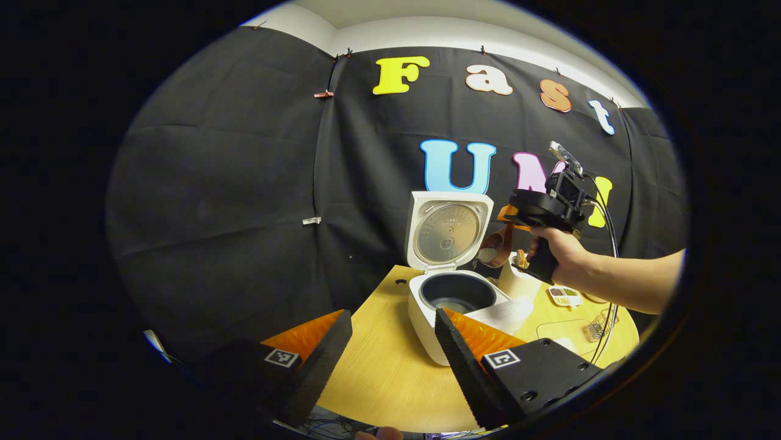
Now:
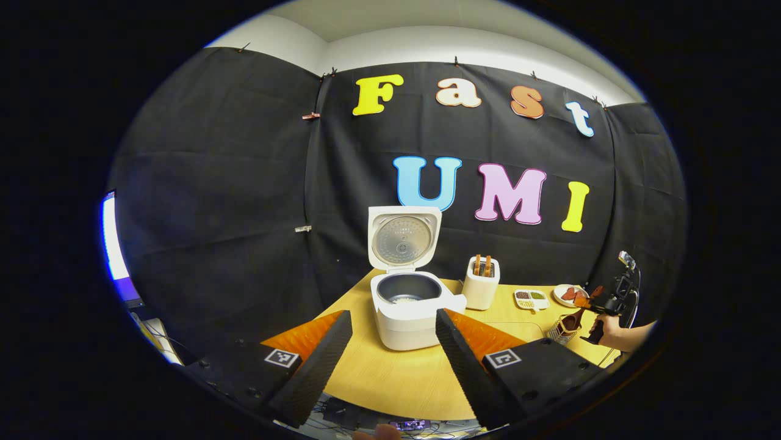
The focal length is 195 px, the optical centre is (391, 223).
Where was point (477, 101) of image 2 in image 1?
[509, 89]
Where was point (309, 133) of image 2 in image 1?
[320, 112]
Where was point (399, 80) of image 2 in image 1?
[424, 62]
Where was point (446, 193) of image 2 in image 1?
[479, 182]
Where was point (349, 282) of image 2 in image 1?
[365, 283]
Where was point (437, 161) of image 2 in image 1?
[469, 147]
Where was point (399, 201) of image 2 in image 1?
[428, 189]
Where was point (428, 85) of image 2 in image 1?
[456, 69]
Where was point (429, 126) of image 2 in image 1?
[460, 110]
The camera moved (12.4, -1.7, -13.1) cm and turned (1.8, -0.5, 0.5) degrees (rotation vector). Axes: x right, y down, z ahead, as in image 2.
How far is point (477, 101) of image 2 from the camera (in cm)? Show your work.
In image 1: (509, 89)
Lens distortion: too large to triangulate
Depth by eye ≈ 75.0 cm
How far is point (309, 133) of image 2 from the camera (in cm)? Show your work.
In image 1: (320, 112)
Lens distortion: too large to triangulate
Depth by eye ≈ 96.7 cm
